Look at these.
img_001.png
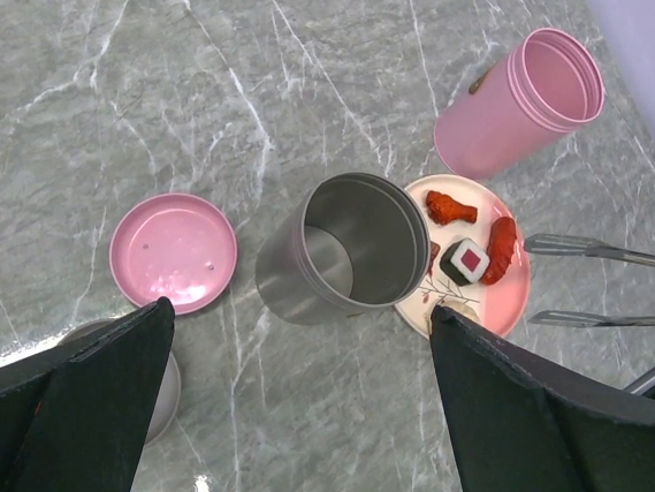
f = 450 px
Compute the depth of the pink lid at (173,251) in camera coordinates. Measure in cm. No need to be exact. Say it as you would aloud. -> forty-two centimetres
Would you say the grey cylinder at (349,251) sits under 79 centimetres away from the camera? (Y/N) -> Y
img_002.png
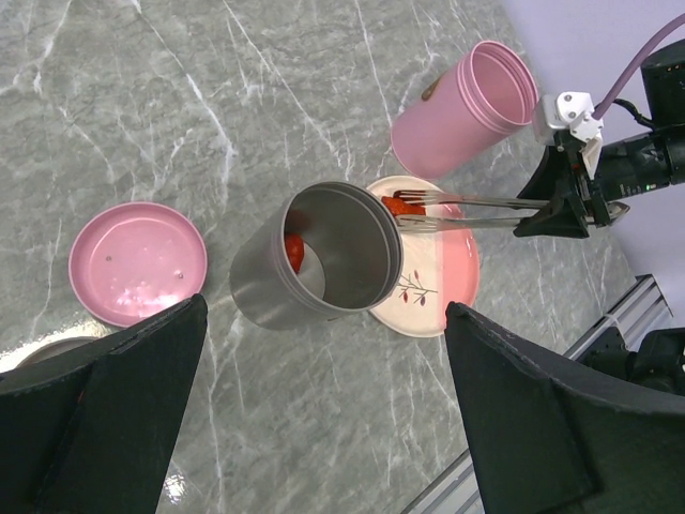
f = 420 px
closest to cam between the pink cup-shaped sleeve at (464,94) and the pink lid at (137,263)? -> the pink lid
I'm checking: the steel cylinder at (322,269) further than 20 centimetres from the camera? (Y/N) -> Y
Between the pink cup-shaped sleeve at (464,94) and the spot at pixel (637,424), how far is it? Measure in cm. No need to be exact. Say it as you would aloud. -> forty-six centimetres
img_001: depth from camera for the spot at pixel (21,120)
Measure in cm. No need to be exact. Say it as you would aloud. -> forty-one centimetres
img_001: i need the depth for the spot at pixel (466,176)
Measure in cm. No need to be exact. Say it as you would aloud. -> fifty-eight centimetres
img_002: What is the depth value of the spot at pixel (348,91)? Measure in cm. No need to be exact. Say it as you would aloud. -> fifty-six centimetres
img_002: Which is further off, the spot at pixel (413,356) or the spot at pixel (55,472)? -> the spot at pixel (413,356)
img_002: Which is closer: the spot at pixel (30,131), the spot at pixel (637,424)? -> the spot at pixel (637,424)
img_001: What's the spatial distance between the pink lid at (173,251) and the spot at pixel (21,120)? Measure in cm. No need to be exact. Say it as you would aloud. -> eighteen centimetres
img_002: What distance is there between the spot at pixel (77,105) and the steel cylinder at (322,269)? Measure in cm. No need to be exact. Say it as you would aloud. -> twenty-nine centimetres
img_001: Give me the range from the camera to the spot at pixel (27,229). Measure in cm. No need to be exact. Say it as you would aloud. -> thirty-nine centimetres
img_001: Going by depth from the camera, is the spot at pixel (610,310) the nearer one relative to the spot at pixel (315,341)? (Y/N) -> N
